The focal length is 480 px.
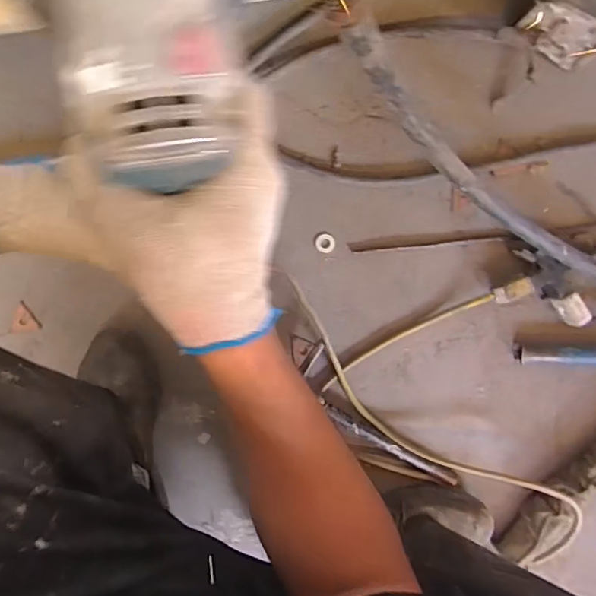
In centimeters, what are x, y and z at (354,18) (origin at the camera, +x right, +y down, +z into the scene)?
(3.1, -16.5, 28.2)

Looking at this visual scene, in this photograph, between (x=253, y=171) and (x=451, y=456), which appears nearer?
(x=253, y=171)

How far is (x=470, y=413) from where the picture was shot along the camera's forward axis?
2.177ft

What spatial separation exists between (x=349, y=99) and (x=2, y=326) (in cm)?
51.8

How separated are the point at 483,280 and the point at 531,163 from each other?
14.4 centimetres

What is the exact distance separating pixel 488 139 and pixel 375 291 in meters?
0.23

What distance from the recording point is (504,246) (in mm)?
622

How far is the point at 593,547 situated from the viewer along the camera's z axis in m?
0.71

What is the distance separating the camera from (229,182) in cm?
21.2

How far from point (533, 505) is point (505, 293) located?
0.907ft

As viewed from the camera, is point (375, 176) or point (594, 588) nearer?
point (375, 176)

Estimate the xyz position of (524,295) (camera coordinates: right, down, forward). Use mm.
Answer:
(263, -7, 618)

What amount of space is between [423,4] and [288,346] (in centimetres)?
44.4

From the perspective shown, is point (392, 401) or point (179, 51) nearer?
point (179, 51)

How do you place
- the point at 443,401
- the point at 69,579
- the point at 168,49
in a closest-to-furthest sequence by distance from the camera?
1. the point at 168,49
2. the point at 69,579
3. the point at 443,401

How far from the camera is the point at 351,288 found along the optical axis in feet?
2.01

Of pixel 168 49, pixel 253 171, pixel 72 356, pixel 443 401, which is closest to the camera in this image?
pixel 168 49

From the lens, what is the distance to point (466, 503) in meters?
0.64

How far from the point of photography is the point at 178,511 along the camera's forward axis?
62.6cm

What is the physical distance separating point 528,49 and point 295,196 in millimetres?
295

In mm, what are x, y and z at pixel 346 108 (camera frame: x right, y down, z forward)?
(54, -228, 578)

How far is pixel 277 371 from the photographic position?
0.852 feet

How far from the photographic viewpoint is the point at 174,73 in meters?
0.17
